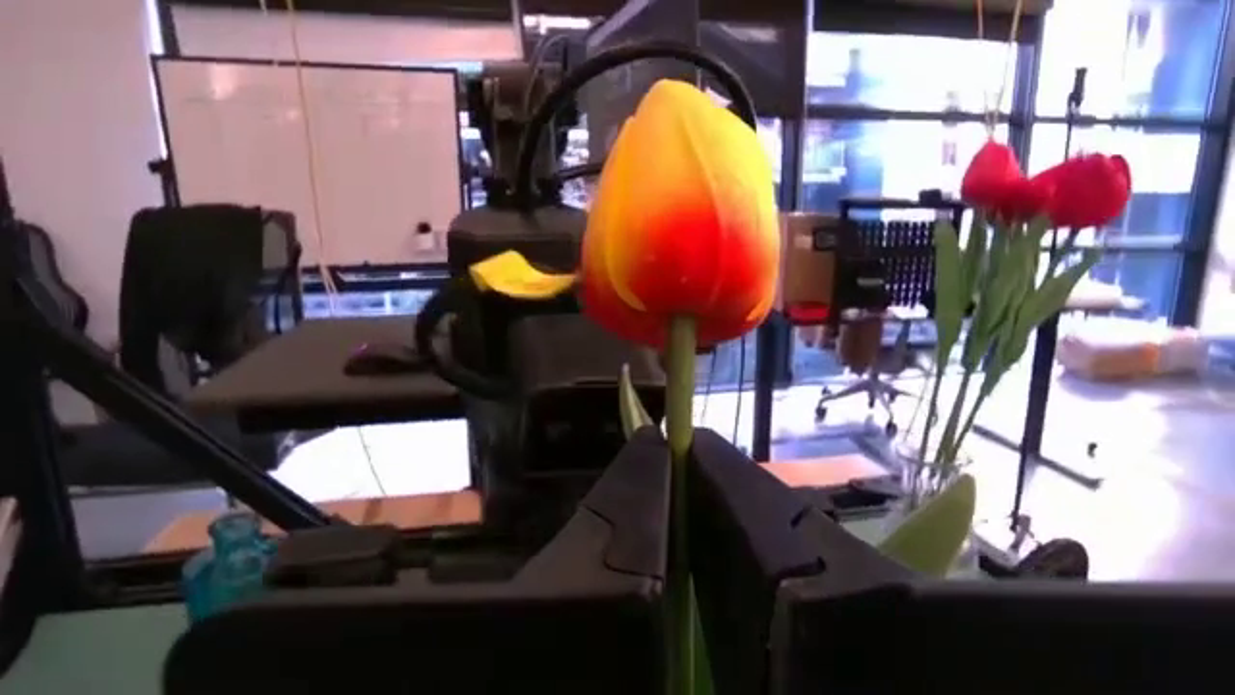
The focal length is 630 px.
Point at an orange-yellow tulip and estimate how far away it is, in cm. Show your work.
Pixel: (684, 232)
Opposite edges: (661, 343), (716, 104)
Size in pixels = sqrt((716 - 661)^2 + (343 - 104)^2) = 245 px
Actual size: about 4.0 cm
Depth = focal length * actual size / size in pixels = 630 * 4.0 / 245 = 10.3 cm
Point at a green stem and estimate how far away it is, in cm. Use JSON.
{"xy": [680, 394], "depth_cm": 9.9}
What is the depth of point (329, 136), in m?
2.694
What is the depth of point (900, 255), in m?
2.178
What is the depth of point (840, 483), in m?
0.647
